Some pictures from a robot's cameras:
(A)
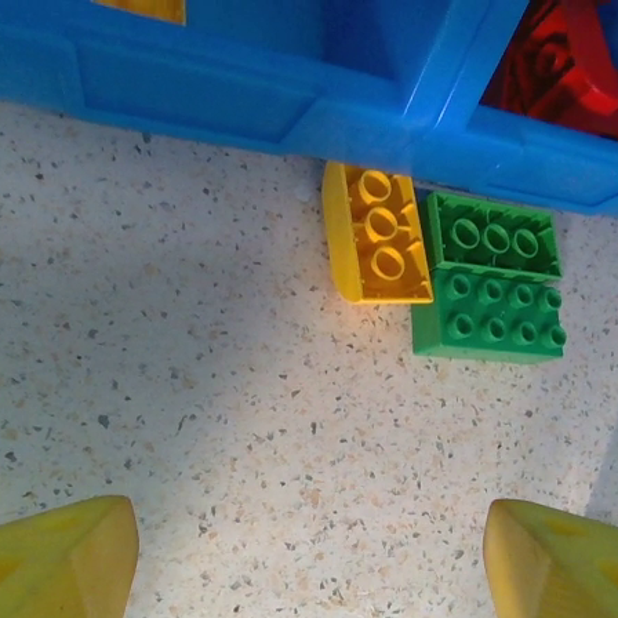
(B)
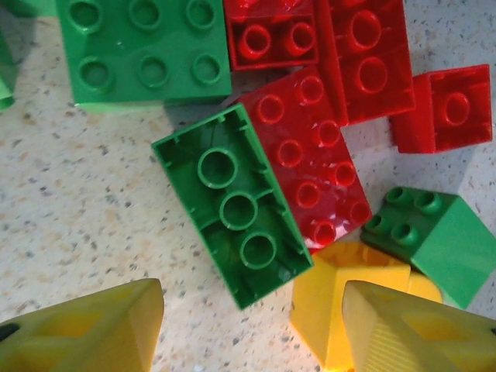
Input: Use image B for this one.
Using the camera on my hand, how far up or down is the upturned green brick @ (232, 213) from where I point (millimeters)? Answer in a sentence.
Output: I'd say 17 mm up.
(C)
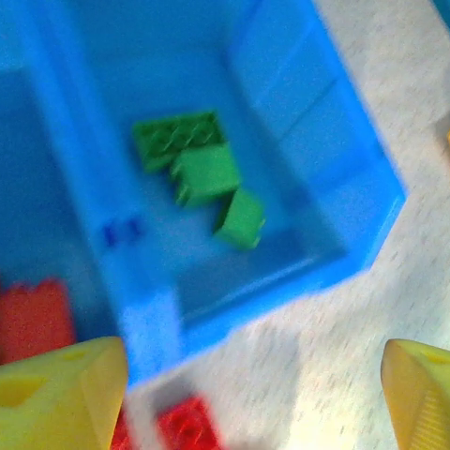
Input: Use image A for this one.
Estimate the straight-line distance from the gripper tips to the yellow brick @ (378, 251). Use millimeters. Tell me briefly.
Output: 131 mm from the fingertips.
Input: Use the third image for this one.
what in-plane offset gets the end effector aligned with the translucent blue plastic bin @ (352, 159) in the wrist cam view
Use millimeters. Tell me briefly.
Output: 59 mm to the right and 7 mm up.
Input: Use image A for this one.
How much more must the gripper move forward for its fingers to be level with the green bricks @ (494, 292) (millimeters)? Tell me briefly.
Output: Approximately 135 mm.
